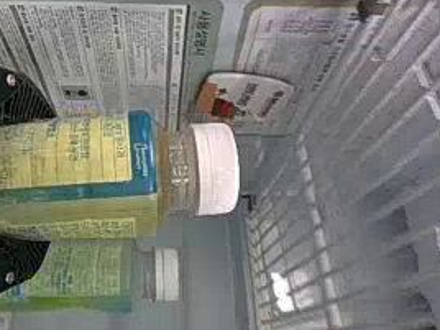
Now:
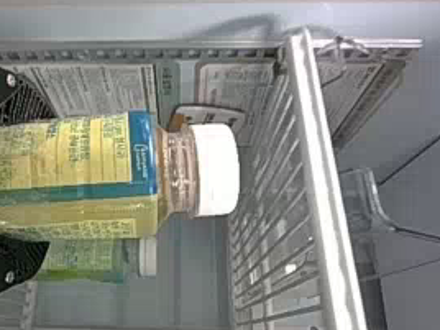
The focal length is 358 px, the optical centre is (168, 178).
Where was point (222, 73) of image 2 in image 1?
[278, 21]
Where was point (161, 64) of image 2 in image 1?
[198, 5]
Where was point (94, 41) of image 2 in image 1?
out of view
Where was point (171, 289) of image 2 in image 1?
[180, 315]
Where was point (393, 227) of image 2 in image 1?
out of view
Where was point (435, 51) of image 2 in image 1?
out of view
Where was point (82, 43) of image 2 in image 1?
out of view
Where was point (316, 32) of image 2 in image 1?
out of view
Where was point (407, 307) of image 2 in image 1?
out of view
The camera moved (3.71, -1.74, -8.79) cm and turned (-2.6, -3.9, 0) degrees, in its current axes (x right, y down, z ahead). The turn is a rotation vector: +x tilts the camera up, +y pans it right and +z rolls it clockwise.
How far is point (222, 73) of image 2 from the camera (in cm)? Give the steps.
Same point in image 1: (278, 21)
Lens distortion: small
Without the rotation = (278, 21) rotated by (2.6, 3.9, 0) degrees = (308, -3)
Parallax in x = 308 − 222 = 86 px
Pixels from centre = 308 − 168 = 140 px
Depth = (focal length × move right − pixels from centre × move ahead) / parallax = (358 × 3.71 − 140 × (-8.79)) / 86 = (1328.18 − (-1230.6)) / 86 = 2558.78 / 86 = 29.8 cm
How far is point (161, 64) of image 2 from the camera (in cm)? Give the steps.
Same point in image 1: (198, 5)
Lens distortion: small
Without the rotation = (198, 5) rotated by (2.6, 3.9, 0) degrees = (224, -17)
Parallax in y = -17 − 64 = -81 px
Pixels from centre = -17 − 178 = -195 px
Depth = (focal length × move down − pixels from centre × move ahead) / parallax = (358 × (-1.74) − (-195) × (-8.79)) / (-81) = (-622.92 − 1714.05) / (-81) = -2336.97 / (-81) = 28.9 cm
